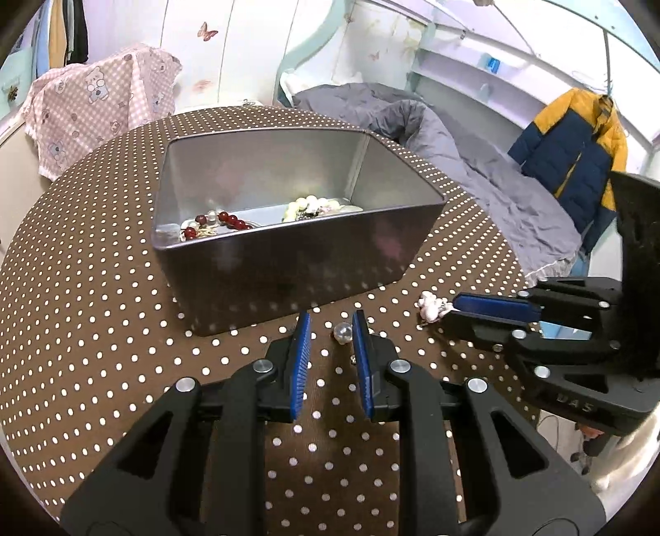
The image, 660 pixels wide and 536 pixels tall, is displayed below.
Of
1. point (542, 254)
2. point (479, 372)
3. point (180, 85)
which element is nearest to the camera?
point (479, 372)

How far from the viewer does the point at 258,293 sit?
0.356ft

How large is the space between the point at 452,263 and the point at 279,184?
0.151 m

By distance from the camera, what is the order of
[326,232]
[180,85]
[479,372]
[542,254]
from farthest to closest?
[180,85]
[542,254]
[479,372]
[326,232]

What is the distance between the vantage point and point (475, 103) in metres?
1.321

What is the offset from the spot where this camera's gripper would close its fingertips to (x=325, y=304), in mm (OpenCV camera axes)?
(-3, -6, 16)

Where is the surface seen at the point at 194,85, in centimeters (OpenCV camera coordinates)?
(-79.8, -98.6, 108.0)

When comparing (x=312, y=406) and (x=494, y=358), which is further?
(x=494, y=358)

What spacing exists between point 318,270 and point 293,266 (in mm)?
15

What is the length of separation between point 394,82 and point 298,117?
6.154 ft

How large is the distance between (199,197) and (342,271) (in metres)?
0.109

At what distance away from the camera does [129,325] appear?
0.104 metres

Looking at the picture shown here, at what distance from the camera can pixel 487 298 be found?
0.439ft

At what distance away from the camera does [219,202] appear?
16.5cm

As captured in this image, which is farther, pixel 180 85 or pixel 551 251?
pixel 180 85

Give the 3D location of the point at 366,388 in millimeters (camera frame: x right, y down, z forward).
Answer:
(11, 41, 71)

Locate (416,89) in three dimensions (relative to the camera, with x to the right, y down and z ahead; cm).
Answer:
(72.3, -141.5, 175.1)

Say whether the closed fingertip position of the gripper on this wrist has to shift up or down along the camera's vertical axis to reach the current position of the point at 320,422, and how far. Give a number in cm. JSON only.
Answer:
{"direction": "down", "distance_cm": 4.2}

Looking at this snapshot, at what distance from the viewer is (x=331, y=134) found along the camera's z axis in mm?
164

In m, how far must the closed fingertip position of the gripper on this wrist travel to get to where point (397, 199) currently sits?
0.090

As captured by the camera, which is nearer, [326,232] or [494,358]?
[326,232]

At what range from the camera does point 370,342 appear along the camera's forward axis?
0.297 feet

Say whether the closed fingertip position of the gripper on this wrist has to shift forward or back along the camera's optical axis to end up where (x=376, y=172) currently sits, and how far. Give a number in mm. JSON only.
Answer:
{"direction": "forward", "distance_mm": 44}

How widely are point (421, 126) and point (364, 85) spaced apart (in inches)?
28.32

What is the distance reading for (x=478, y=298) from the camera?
5.43 inches

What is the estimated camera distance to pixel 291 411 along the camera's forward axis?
6.4 centimetres

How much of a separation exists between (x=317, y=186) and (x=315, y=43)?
1635 mm
